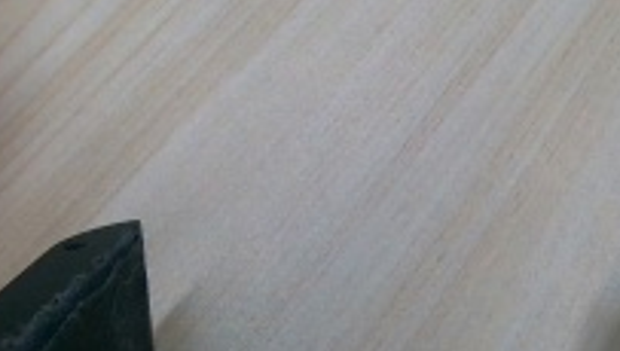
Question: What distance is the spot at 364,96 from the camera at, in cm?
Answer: 13.0cm

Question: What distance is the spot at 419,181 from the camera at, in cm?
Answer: 12.0cm

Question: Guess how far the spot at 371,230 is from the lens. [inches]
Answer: 4.5in

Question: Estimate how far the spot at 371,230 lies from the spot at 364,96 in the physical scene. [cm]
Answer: 2.9cm

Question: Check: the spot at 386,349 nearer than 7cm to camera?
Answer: No

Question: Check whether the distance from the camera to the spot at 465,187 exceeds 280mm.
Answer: No

